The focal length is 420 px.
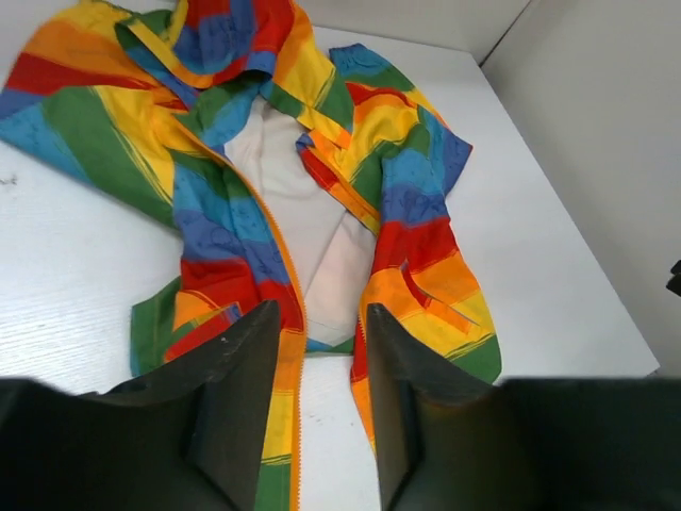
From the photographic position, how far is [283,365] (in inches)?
14.91

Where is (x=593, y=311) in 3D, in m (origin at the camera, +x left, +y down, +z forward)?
(-0.409, 0.078, 0.655)

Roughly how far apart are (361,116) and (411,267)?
8.48 inches

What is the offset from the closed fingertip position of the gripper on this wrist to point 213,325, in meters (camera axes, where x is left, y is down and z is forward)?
(0.098, 0.036, 0.201)

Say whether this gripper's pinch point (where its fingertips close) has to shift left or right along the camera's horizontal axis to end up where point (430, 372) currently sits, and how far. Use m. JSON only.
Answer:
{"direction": "right", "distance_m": 0.025}

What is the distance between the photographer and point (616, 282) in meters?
0.758

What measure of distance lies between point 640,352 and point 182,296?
700 mm

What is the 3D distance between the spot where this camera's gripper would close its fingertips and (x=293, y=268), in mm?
283

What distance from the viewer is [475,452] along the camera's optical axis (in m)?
0.048

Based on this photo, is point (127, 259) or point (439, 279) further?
point (439, 279)

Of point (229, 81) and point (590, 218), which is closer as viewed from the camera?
point (229, 81)

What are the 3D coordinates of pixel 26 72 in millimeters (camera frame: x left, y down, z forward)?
(310, -189, 411)

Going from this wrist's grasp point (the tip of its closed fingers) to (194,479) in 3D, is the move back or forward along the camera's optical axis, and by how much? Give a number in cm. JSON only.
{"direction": "back", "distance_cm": 8.4}

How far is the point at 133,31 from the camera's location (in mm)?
466

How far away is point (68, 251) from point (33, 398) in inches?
15.54

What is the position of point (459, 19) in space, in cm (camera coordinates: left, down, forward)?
(-23.3, -45.8, 77.8)

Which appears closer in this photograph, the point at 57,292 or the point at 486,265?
the point at 57,292

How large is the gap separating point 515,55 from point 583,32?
138 mm

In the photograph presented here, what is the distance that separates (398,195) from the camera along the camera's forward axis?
1.626 ft

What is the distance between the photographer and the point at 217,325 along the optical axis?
35.1 cm

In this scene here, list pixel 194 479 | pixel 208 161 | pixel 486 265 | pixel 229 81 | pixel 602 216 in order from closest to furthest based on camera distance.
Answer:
1. pixel 194 479
2. pixel 208 161
3. pixel 229 81
4. pixel 486 265
5. pixel 602 216

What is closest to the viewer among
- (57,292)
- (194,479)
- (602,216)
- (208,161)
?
(194,479)

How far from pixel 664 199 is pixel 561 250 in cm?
18.2

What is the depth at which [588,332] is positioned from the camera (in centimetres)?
62.8

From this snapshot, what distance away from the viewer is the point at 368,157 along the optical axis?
1.766 feet

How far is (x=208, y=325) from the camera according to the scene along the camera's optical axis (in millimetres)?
349

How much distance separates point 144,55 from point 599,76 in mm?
734
